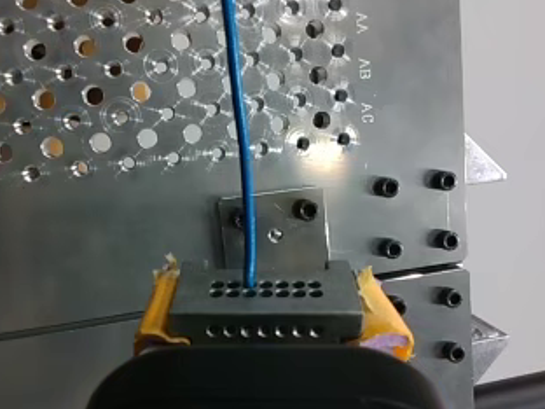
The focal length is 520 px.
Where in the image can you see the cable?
(238, 124)

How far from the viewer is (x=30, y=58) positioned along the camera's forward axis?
216 mm

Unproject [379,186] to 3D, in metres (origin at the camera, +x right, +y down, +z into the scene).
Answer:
(0.051, -0.009, 0.254)

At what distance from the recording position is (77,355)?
23.6cm

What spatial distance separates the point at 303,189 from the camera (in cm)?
24.5

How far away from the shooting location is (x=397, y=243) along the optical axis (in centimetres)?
25.8

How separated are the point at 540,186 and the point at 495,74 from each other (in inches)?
2.79

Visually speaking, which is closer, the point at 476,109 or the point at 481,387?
the point at 476,109

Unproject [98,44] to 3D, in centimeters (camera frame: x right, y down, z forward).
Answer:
(-7.3, -6.7, 22.1)

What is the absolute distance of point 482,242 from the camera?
305 millimetres

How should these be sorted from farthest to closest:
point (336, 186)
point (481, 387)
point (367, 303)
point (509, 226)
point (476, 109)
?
1. point (481, 387)
2. point (509, 226)
3. point (476, 109)
4. point (336, 186)
5. point (367, 303)

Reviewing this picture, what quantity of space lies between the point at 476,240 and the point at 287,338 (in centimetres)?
22.3

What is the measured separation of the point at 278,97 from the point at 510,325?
0.21 m

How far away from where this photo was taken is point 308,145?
0.25m

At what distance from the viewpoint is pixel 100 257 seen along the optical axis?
0.763 ft

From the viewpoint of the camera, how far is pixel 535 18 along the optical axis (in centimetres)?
28.6

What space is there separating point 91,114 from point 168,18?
0.05 meters

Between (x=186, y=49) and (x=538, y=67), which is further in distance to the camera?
(x=538, y=67)
